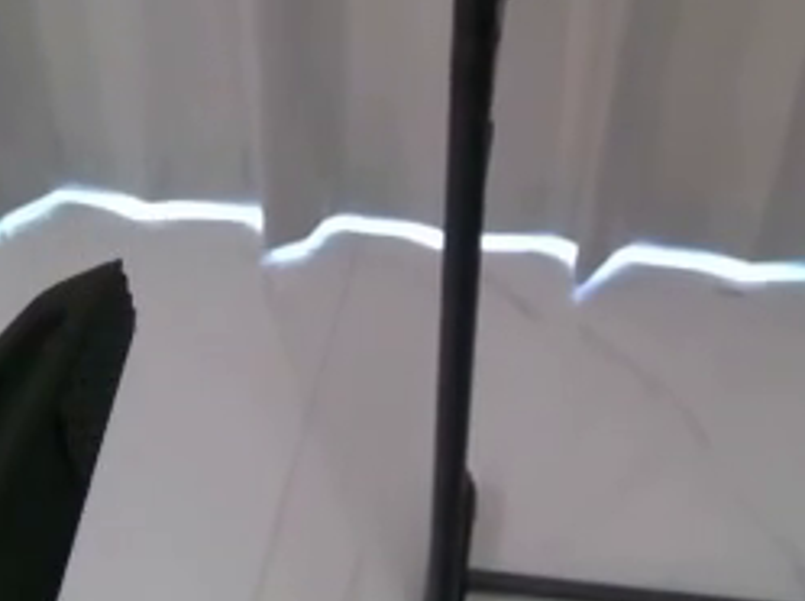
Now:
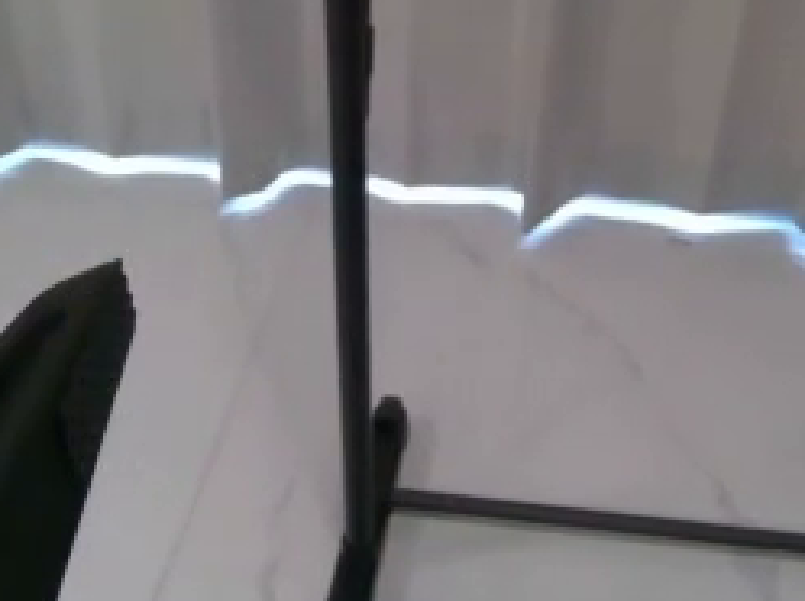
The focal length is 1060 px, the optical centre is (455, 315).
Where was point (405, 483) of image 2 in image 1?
[477, 562]
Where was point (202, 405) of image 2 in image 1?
[260, 475]
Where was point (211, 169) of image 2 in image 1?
[252, 215]
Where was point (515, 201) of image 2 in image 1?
[566, 250]
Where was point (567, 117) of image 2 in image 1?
[625, 168]
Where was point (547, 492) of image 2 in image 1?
[623, 570]
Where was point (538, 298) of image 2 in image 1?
[596, 355]
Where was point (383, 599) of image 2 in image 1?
out of view
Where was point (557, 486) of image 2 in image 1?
[633, 563]
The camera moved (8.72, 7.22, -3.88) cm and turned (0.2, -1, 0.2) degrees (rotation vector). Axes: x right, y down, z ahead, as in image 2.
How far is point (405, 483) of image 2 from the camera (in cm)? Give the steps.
Match in image 1: (477, 562)
Lens distortion: small
Without the rotation = (477, 562) rotated by (-0.2, 1, -0.2) degrees = (496, 566)
Shift in x = 496 − 405 = 91 px
Pixels from centre = 496 − 455 = 41 px
Depth = (focal length × move right − pixels from centre × move ahead) / shift = (1060 × 8.72 − 41 × (-3.88)) / 91 = (9243.2 − (-159.08)) / 91 = 9402.28 / 91 = 103.3 cm
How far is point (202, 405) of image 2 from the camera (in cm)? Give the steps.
Match in image 1: (260, 475)
Lens distortion: small
Without the rotation = (260, 475) rotated by (-0.2, 1, -0.2) degrees = (280, 479)
Shift in x = 280 − 202 = 78 px
Pixels from centre = 280 − 455 = -175 px
Depth = (focal length × move right − pixels from centre × move ahead) / shift = (1060 × 8.72 − (-175) × (-3.88)) / 78 = (9243.2 − 679) / 78 = 8564.2 / 78 = 109.8 cm
